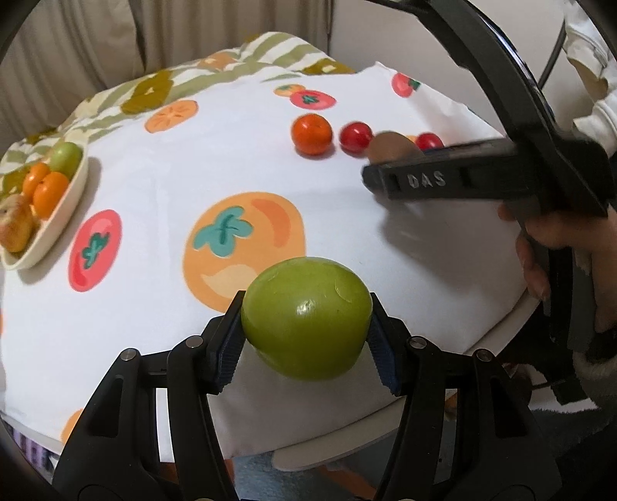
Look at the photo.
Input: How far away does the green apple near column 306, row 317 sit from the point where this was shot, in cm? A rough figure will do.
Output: 8
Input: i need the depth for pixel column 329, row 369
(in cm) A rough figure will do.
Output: 8
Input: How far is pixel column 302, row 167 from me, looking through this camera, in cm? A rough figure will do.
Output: 20
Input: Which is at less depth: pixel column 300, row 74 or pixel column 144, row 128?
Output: pixel column 144, row 128
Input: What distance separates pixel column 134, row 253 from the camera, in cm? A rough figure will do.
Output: 15
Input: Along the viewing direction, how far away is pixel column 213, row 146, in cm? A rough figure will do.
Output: 22
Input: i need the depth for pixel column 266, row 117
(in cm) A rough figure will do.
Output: 25
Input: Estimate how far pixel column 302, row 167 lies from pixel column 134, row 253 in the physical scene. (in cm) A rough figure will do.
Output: 16
